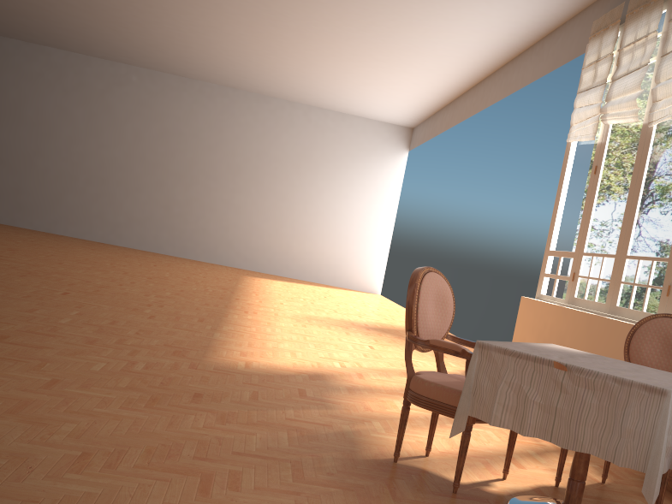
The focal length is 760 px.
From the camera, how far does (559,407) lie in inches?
109

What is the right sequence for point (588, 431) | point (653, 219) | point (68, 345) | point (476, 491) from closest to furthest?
point (588, 431) → point (476, 491) → point (68, 345) → point (653, 219)

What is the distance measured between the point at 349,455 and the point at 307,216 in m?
14.4

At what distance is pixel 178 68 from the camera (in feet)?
54.0

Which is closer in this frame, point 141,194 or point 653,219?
point 653,219

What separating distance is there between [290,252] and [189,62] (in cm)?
473

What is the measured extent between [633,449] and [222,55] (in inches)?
509

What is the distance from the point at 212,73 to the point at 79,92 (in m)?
3.23

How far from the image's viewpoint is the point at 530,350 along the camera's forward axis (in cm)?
303

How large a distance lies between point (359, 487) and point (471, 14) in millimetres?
7424

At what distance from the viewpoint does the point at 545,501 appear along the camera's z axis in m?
3.15

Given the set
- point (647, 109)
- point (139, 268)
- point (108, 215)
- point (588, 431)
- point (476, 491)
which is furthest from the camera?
point (108, 215)

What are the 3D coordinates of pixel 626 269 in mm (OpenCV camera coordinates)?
(2308, 142, 5928)

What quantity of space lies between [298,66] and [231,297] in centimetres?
551

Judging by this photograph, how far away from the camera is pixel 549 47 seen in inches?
363

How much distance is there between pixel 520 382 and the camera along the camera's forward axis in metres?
2.88

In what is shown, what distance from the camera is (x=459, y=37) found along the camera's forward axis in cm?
1022

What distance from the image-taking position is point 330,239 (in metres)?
17.8

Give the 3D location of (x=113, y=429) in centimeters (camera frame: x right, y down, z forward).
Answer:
(-94, 75, 324)

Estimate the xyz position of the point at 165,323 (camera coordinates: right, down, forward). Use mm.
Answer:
(-1466, 623, 6612)

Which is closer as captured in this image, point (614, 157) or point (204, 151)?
point (614, 157)

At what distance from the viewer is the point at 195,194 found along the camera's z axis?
17495 mm

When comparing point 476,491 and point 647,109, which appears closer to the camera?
point 476,491
